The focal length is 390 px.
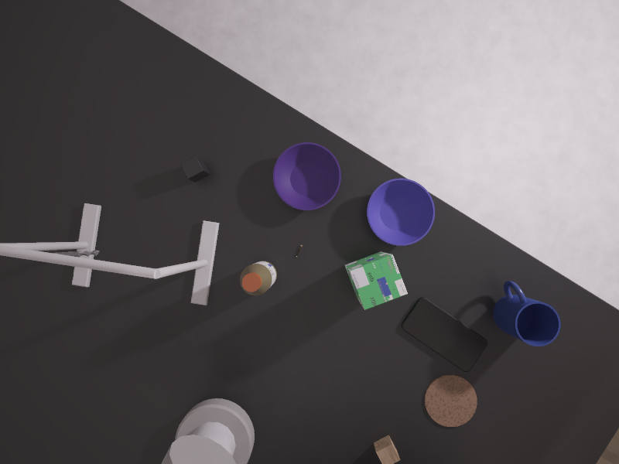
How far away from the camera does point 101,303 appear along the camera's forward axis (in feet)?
2.49

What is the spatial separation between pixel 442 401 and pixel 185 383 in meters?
0.49

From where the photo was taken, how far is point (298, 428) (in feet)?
2.44

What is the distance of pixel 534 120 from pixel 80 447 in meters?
1.68

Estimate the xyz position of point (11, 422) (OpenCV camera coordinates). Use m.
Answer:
(-0.585, 0.374, 0.761)

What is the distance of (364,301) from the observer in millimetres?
621

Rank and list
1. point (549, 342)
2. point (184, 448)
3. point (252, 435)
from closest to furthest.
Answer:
point (184, 448) → point (549, 342) → point (252, 435)

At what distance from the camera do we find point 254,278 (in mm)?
622

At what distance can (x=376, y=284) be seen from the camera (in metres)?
0.62

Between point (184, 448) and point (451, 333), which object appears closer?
point (184, 448)

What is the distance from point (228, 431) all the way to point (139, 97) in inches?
25.91

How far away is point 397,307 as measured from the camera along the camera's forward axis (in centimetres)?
74.3

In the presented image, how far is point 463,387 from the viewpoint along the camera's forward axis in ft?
2.41

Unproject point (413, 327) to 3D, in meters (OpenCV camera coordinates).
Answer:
(0.197, 0.181, 0.733)

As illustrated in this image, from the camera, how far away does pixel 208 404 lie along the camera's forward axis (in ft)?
2.36

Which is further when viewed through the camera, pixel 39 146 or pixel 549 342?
pixel 39 146

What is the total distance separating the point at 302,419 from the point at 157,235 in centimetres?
45.4

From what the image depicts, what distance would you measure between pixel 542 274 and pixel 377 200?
13.48 inches

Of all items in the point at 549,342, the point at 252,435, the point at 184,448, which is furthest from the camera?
the point at 252,435

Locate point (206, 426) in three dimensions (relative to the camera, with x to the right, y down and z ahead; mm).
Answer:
(-186, 350, 698)

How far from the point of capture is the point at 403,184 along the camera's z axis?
28.33 inches

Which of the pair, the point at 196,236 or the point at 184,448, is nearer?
the point at 184,448

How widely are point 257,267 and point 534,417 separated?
595 millimetres
